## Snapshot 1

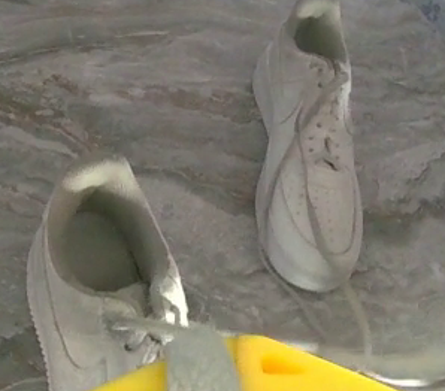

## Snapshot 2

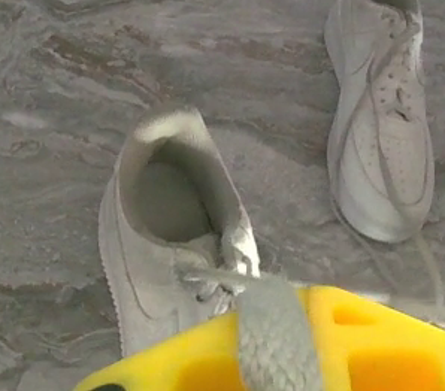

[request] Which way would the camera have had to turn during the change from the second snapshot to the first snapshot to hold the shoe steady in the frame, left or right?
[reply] left
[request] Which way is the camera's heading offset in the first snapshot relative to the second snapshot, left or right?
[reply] right
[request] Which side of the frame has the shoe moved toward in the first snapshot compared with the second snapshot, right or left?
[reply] left
